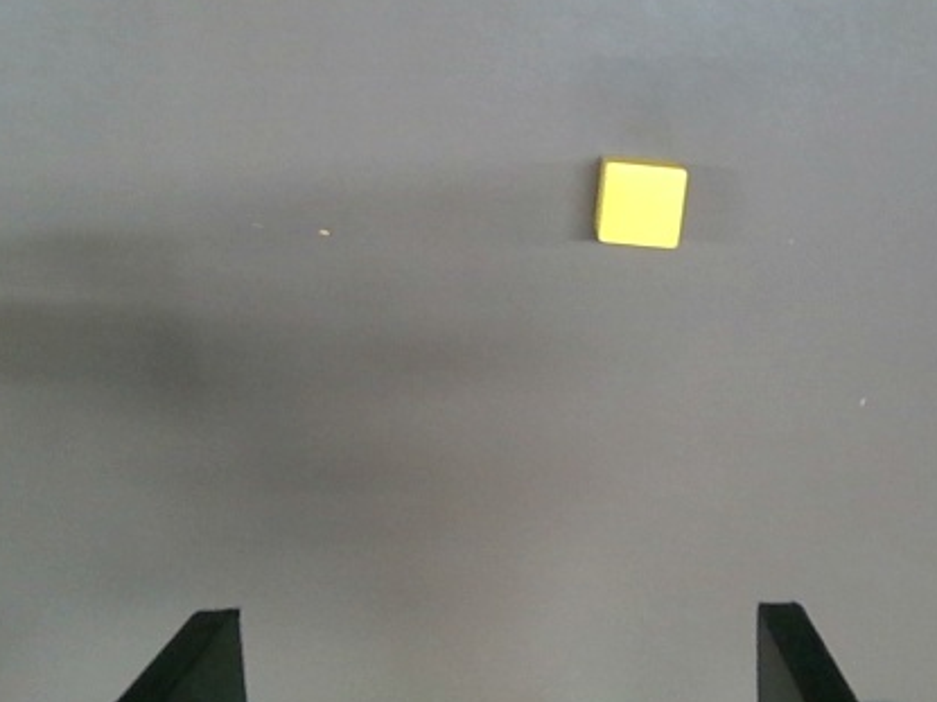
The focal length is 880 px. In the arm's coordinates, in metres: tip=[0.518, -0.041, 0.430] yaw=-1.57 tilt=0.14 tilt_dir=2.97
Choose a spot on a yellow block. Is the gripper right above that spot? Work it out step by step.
Yellow block: at (640, 192)
Going straight down, the gripper lands at: (550, 230)
Error right in the picture: about 0.056 m
Error up in the picture: about 0.030 m
Picture right, in the arm's axes = (cos(yaw), sin(yaw)) = (cos(-1.57), sin(-1.57)) = (0.001, -1.000)
Picture up, in the arm's axes = (-sin(yaw), cos(yaw)) = (1.000, 0.001)
Move = error right * picture right + error up * picture up = 0.056 * (0.001, -1.000) + 0.030 * (1.000, 0.001) = (0.030, -0.056) m
Goal = tip + move = (0.518, -0.041) + (0.030, -0.056) = (0.548, -0.097) m
Length of the move = sqrt(0.030^2 + (-0.056)^2) = 0.064 m
Lined up (within 0.02 m)? 0.064 >= 0.02, so no
